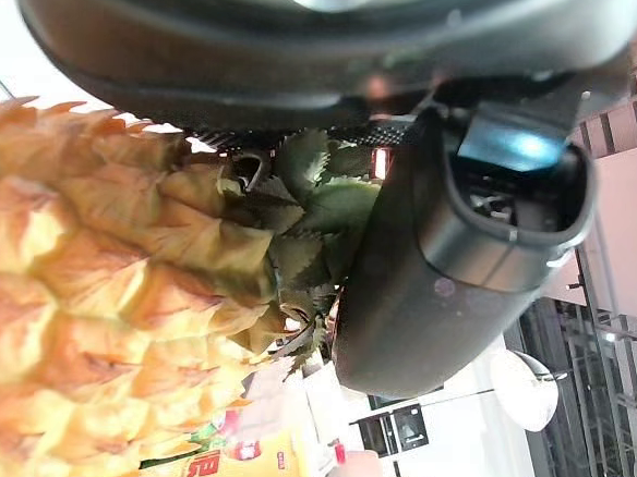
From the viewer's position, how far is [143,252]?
0.070m

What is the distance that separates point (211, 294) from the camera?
0.074 metres

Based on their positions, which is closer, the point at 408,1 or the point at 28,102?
the point at 408,1

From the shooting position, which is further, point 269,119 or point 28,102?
point 28,102

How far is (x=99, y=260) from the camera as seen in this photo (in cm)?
6.6

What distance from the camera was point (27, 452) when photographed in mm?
64

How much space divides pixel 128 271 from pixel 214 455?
264mm

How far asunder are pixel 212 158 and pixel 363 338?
0.182ft

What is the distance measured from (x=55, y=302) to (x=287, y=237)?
4.8 centimetres

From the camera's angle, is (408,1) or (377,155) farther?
(377,155)

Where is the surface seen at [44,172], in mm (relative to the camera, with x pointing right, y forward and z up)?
(-55, 68, 13)

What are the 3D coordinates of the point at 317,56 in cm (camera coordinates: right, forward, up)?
(0.0, 4.8, 2.6)

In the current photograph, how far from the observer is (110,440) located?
0.074 metres

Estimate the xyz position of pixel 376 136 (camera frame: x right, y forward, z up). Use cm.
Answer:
(1.2, 6.8, 2.1)

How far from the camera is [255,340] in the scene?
0.278 feet

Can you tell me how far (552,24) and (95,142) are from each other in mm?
86

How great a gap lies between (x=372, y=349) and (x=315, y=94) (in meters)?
0.055

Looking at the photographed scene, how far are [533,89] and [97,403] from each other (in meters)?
0.099

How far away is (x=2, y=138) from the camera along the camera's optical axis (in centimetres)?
7.1

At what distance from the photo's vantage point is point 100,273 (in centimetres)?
6.6

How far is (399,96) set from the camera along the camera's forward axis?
0.054 m
